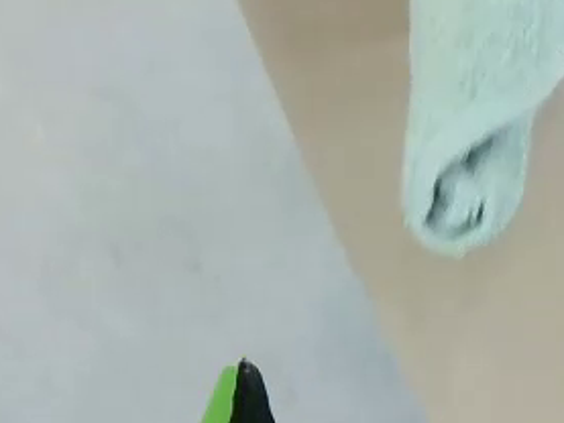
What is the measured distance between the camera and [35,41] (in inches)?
55.46

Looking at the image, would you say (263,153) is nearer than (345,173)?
No

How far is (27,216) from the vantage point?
162.8 cm

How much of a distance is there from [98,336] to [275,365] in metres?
0.443

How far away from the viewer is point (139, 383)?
178.4cm

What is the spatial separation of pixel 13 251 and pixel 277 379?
69.0cm

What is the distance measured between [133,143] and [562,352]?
1.168 m

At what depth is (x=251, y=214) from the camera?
1.458 meters

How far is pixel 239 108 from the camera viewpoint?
1.356 meters

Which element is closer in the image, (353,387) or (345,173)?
(345,173)

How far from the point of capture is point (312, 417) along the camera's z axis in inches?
66.55

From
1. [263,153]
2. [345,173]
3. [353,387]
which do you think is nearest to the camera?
[345,173]

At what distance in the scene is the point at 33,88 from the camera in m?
1.460

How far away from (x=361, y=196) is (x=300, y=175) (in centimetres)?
100.4

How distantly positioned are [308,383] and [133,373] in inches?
17.55

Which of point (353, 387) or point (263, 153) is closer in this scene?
point (263, 153)

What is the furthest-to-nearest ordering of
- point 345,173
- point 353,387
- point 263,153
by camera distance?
1. point 353,387
2. point 263,153
3. point 345,173

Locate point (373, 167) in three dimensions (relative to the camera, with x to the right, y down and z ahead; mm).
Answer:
(47, -22, 376)

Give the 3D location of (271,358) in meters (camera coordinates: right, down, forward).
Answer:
(-0.027, 0.328, 1.628)

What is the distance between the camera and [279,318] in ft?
5.136

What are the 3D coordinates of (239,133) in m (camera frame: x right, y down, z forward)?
(-0.082, -0.145, 1.380)

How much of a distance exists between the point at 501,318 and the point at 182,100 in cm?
106.2

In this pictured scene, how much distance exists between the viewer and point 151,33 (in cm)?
133.2
